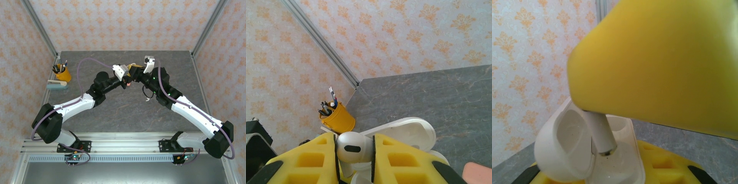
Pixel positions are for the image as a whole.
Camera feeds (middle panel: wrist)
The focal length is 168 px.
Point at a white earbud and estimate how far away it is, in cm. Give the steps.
Location: (351, 143)
Endpoints: (354, 131), (354, 163)
Size in pixels = 163 − 131 = 32 px
Real size ≈ 1.5 cm
Depth = focal length × real size ÷ size in pixels = 168 × 1.5 ÷ 32 = 7.9 cm
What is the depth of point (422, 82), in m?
0.62
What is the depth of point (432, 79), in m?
0.60
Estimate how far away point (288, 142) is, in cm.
69.2
